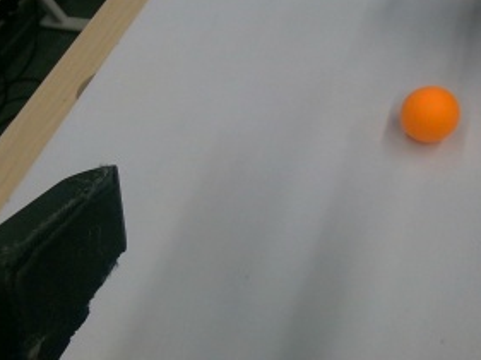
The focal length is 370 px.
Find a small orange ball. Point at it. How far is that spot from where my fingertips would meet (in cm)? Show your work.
Where the fingertips would meet: at (303, 179), depth ≈ 11.4 cm
Small orange ball: at (430, 108), depth ≈ 25.4 cm
Ahead = object depth - fingertip depth = 25.4 - 11.4 = 14.0 cm
Right of the fingertips ≈ 9.9 cm
Down from the fingertips ≈ -3.9 cm
Straight-line distance = √(ahead² + right² + down²) = √(14.0² + 9.9² + (-3.9)²) = 17.6 cm
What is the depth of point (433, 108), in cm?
25.4
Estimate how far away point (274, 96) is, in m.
0.338
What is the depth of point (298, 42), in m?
0.366
